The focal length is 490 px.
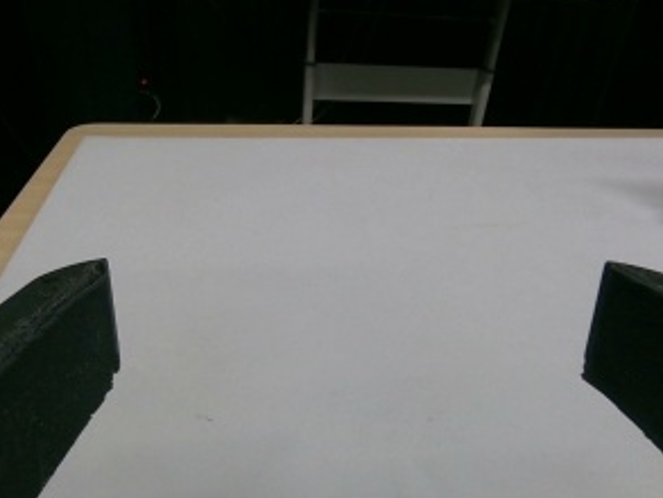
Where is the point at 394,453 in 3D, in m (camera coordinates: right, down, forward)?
(0.021, 0.070, 0.168)

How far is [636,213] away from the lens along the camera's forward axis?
0.338m

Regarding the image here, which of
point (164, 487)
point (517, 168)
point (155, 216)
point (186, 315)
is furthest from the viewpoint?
point (517, 168)

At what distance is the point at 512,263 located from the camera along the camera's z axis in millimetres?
275

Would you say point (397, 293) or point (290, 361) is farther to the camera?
point (397, 293)

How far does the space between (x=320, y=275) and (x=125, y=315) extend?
9.5 cm

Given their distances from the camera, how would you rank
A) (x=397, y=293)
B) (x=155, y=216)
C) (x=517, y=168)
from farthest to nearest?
(x=517, y=168) → (x=155, y=216) → (x=397, y=293)

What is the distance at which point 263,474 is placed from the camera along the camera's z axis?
0.519 ft

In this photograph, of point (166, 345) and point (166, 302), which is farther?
point (166, 302)

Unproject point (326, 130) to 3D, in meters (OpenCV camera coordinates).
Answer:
(-0.005, -0.107, 0.441)

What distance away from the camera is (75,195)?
1.012 feet

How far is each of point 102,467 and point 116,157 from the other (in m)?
0.269

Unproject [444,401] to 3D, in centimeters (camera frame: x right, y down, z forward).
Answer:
(4.3, 5.8, 18.9)

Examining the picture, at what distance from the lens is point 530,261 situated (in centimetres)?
27.8

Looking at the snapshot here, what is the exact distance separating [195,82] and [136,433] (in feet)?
5.179

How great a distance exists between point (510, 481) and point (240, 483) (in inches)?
3.44

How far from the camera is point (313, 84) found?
156.7 centimetres

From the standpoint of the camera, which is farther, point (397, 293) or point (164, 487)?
point (397, 293)

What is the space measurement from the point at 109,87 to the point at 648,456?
115.5 centimetres

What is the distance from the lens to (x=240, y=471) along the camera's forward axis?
6.21 inches

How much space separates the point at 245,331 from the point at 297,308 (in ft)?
0.091

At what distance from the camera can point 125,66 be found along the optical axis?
3.541 ft

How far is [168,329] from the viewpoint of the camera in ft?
0.692
